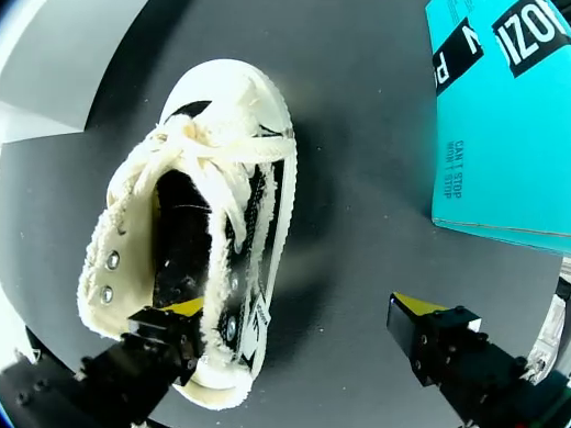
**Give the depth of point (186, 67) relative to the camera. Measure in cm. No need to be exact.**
17

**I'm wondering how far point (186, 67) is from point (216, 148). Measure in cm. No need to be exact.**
15

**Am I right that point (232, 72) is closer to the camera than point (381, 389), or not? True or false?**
True.

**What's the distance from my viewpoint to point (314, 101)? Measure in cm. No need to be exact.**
17

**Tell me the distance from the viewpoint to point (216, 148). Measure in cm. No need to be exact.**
9

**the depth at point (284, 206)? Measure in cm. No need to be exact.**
15

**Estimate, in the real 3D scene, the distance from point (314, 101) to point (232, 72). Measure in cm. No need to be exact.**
8

